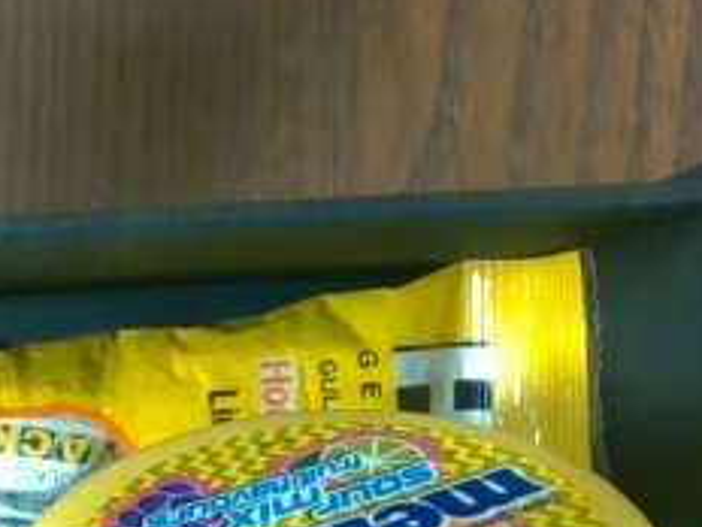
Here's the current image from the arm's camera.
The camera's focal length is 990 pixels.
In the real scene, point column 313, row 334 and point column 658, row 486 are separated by 54 mm, point to point.
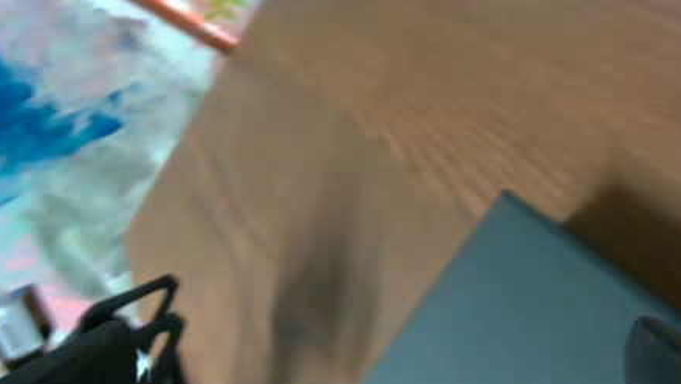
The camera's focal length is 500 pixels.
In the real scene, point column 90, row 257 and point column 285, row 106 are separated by 561 mm, point to point.
